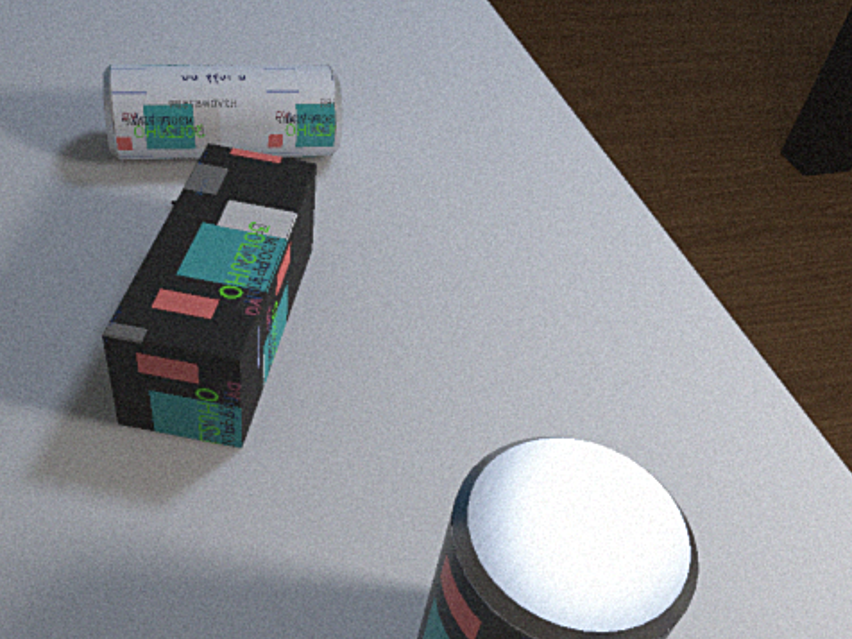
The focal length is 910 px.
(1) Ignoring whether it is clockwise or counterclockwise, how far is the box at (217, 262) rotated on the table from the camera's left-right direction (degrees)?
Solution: 82
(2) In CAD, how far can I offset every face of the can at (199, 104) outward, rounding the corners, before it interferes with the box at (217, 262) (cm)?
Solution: 5.2
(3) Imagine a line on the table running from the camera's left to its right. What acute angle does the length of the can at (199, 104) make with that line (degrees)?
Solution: 12
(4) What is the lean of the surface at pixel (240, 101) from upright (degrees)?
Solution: 45
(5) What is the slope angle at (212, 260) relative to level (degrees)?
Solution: 0
